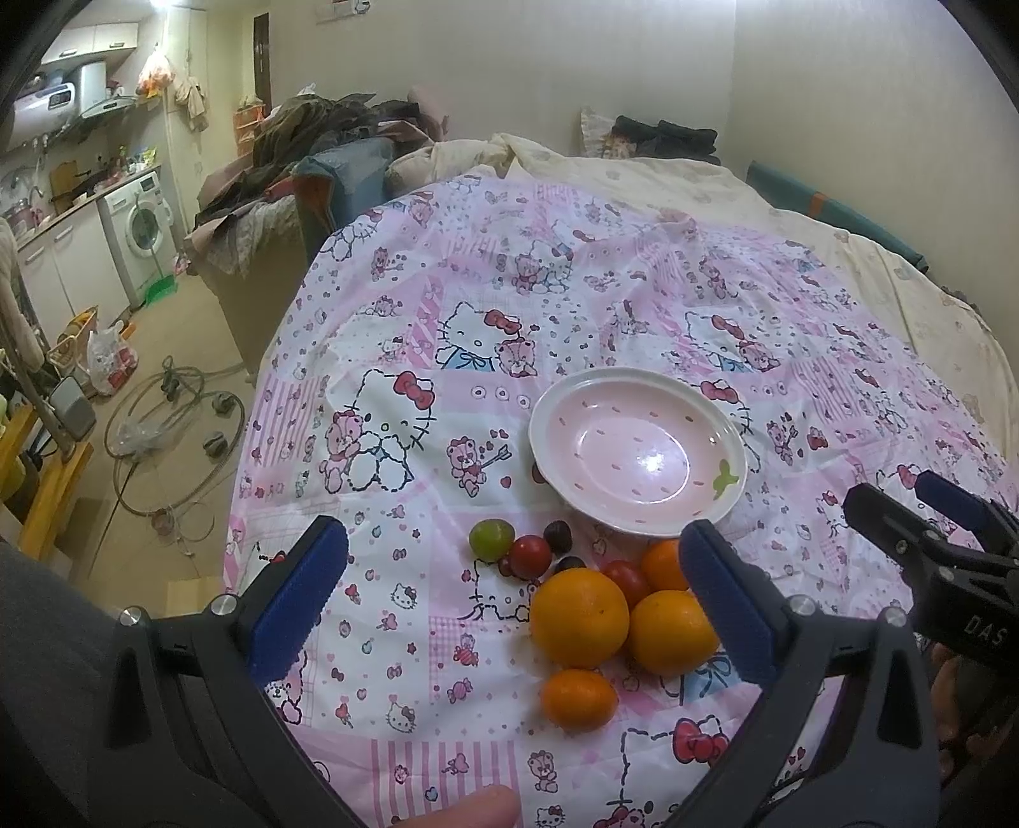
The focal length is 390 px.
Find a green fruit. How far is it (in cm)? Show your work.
Location: (493, 535)
Endpoints: (471, 529), (509, 548)
Size in pixels = √((509 - 471)² + (548 - 529)²) = 42 px
Real size ≈ 2.8 cm
Distance from the camera = focal length · real size / size in pixels = 390 · 2.8 / 42 = 26.0 cm
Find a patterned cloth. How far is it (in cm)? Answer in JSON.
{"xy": [433, 317], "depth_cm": 44.5}
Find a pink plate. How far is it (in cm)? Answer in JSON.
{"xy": [631, 446], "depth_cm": 35.1}
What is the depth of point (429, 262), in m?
0.538
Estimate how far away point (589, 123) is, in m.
1.306
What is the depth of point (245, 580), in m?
0.232
